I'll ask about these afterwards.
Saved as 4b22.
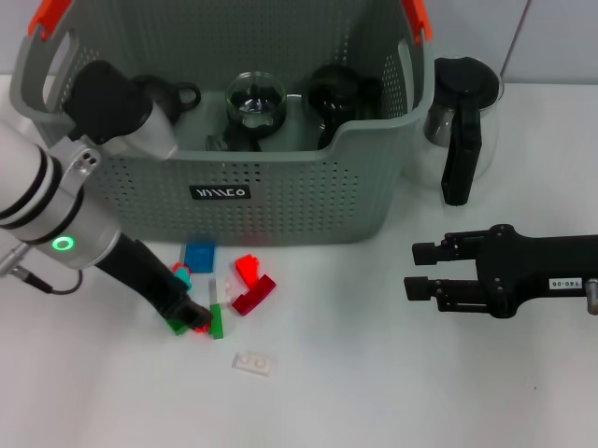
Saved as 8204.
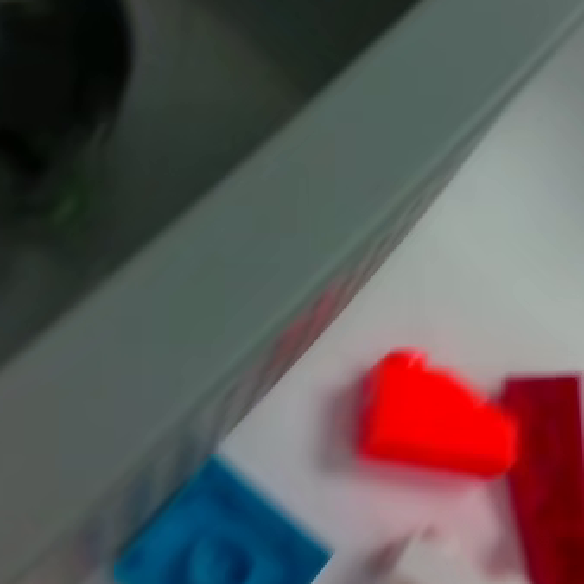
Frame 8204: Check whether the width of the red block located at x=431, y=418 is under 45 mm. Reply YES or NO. YES
